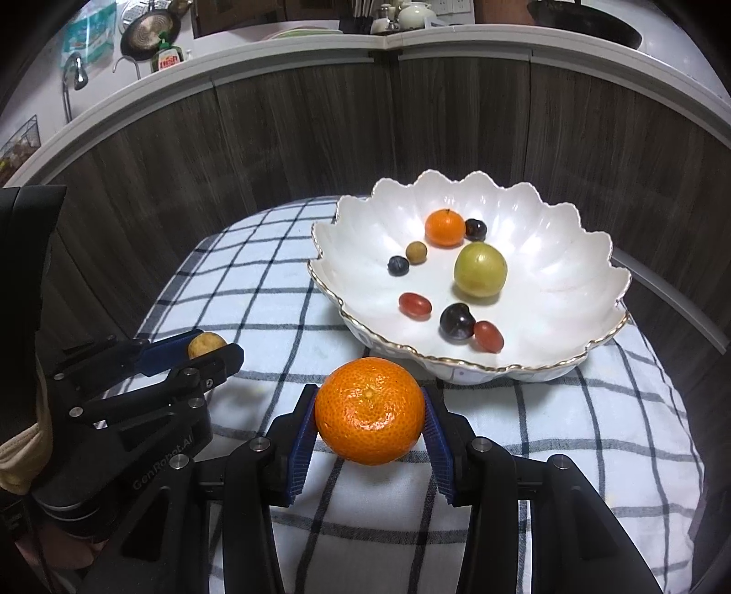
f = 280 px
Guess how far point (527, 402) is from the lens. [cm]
It's 17.2 cm away.
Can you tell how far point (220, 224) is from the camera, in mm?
517 mm or so.
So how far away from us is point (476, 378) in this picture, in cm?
It's 13.7 cm away.
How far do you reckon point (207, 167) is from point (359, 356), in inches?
Around 19.4 in, point to point.
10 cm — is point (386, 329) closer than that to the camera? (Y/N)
N
